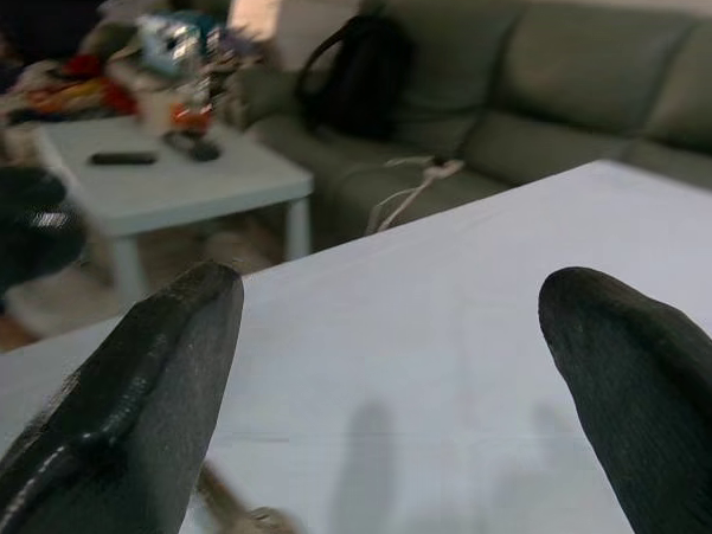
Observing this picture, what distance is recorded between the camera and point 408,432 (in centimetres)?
21.4

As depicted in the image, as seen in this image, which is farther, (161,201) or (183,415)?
(161,201)

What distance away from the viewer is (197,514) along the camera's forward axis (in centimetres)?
16.7

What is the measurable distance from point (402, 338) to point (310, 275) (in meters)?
0.080

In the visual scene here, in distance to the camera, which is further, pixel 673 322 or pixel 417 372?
pixel 417 372

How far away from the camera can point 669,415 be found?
0.210 ft

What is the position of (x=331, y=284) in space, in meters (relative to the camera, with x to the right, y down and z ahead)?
(-0.016, 0.011, 0.310)

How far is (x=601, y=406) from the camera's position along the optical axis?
3.19 inches

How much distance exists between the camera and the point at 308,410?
0.720ft

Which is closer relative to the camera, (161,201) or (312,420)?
(312,420)

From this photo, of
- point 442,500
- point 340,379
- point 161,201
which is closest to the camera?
point 442,500

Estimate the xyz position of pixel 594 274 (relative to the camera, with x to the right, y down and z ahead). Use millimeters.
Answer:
(47, 1, 95)

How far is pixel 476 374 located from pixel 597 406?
0.173 meters

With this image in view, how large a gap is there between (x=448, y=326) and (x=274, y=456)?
13.1 centimetres

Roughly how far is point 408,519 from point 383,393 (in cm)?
6.4

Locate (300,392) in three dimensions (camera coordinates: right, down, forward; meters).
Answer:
(-0.026, 0.059, 0.228)

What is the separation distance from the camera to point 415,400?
231 mm

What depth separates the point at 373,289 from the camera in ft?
1.018

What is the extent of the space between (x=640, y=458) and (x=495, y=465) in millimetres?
143

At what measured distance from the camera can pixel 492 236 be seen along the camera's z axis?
403 mm

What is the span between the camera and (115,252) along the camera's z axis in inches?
36.77

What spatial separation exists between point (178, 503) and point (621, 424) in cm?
6.9

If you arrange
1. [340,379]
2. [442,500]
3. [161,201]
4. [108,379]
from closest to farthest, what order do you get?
[108,379] < [442,500] < [340,379] < [161,201]
